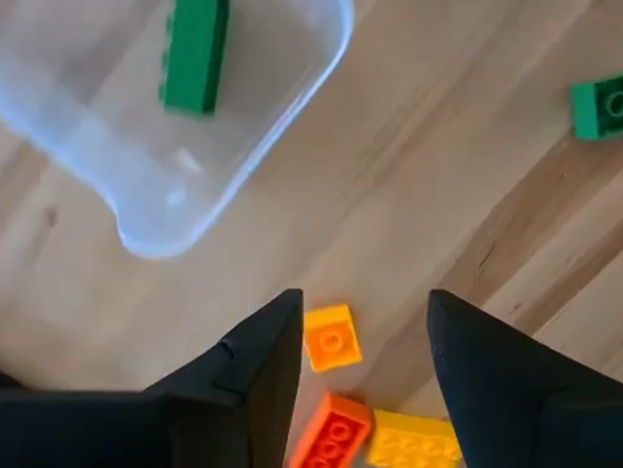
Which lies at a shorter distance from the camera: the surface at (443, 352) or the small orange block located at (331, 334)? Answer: the surface at (443, 352)
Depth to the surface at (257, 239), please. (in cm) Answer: 26.8 cm
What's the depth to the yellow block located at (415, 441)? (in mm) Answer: 285 mm
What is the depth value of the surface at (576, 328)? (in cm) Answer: 28.2 cm
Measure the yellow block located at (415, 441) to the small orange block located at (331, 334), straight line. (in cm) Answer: 10.2 cm
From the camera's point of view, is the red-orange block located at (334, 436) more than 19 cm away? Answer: yes
